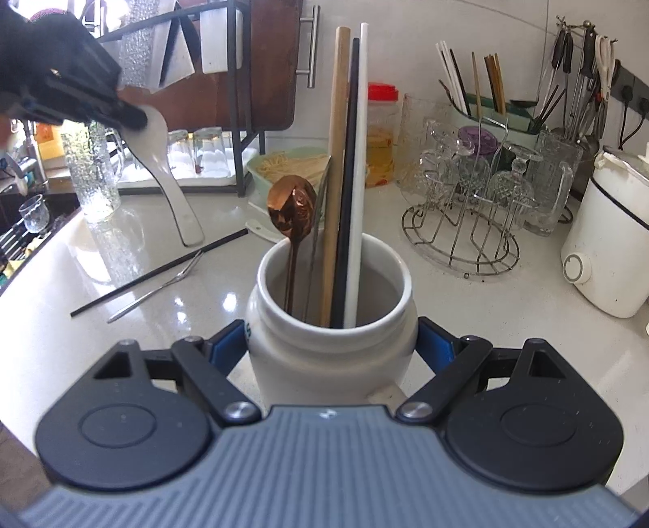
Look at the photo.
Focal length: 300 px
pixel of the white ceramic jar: (x=330, y=357)
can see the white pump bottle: Nope.
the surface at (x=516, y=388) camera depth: 6cm.
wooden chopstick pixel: (x=338, y=162)
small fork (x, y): (x=158, y=286)
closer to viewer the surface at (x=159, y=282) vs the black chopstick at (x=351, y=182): The black chopstick at (x=351, y=182).
